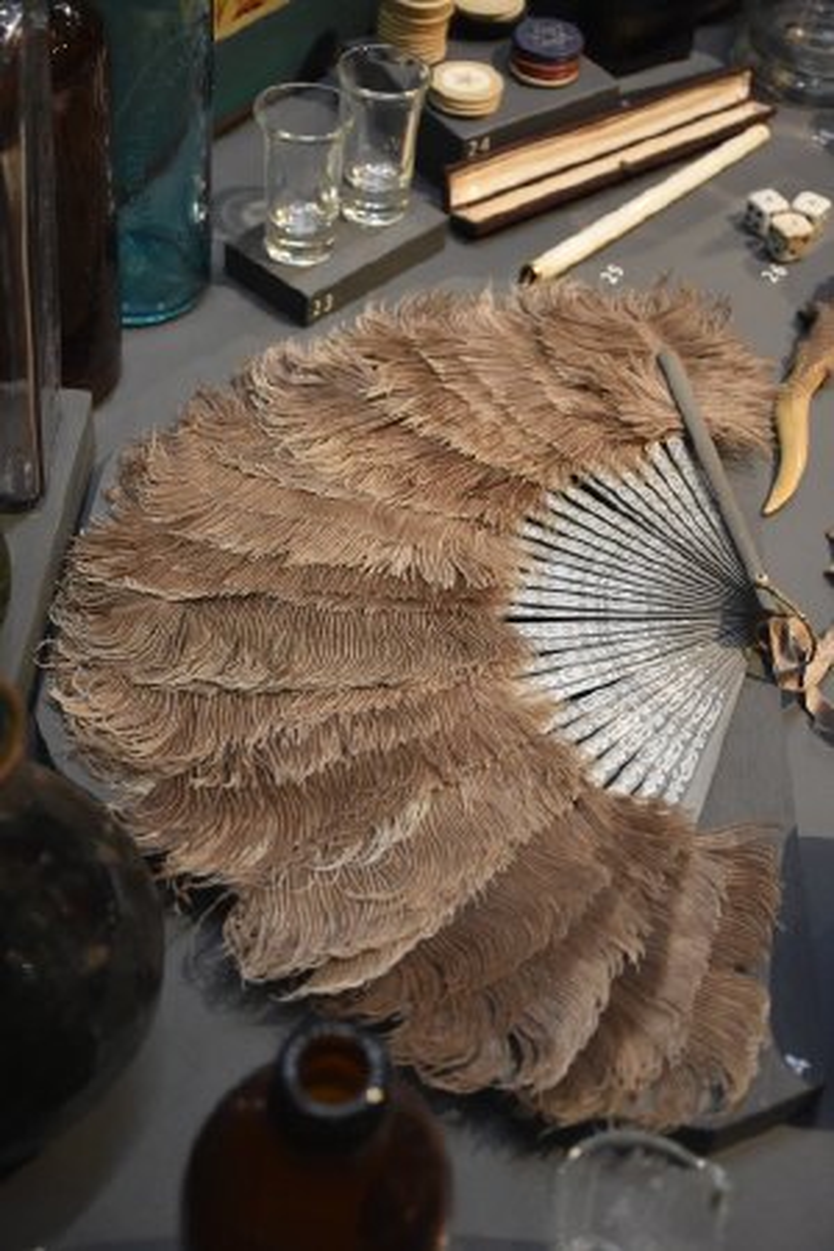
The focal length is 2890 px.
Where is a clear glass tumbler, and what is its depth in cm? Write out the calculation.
Location: (379, 132)
Endpoints: (373, 223), (385, 45)
Size in pixels = √((385 - 373)² + (223 - 45)²) = 178 px
Real size ≈ 8.5 cm
Distance from the camera = focal length · real size / size in pixels = 2890 · 8.5 / 178 = 138.0 cm
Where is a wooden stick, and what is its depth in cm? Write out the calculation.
Location: (643, 207)
Endpoints: (524, 282), (768, 129)
Size in pixels = √((768 - 524)² + (282 - 129)²) = 288 px
Real size ≈ 14.2 cm
Distance from the camera = focal length · real size / size in pixels = 2890 · 14.2 / 288 = 142.5 cm
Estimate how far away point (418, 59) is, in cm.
139.1
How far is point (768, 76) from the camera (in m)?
1.549
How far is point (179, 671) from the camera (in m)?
1.136
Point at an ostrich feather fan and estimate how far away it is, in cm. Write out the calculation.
Location: (429, 693)
Endpoints: (321, 343), (571, 1118)
Size in pixels = √((571 - 321)² + (1118 - 343)²) = 814 px
Real size ≈ 31.9 cm
Distance from the camera = focal length · real size / size in pixels = 2890 · 31.9 / 814 = 113.3 cm
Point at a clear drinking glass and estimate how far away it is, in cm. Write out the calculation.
Location: (301, 168)
Endpoints: (301, 84), (301, 262)
Size in pixels = 262 - 84 = 178 px
Real size ≈ 8.3 cm
Distance from the camera = focal length · real size / size in pixels = 2890 · 8.3 / 178 = 134.8 cm
